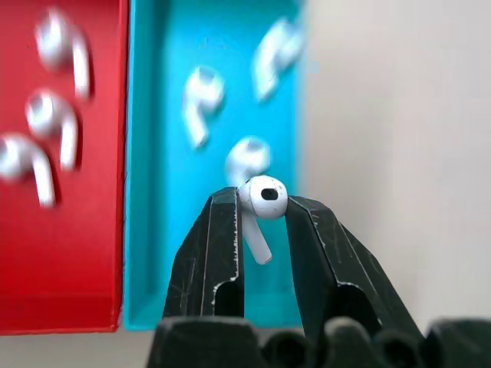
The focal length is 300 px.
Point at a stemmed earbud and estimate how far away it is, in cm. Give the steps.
Position in the image: (60, 42)
Endpoints: (38, 25), (89, 74)
Apparent span = √((89 - 38)² + (74 - 25)²) = 71 px
Actual span ≈ 3.3 cm
Distance from the camera = focal length · actual span / apparent span = 300 · 3.3 / 71 = 13.9 cm
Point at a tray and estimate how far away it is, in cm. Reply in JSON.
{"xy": [62, 252], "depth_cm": 14.0}
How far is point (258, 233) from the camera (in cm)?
11.3
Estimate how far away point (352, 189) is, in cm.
15.6
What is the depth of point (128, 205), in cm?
11.8
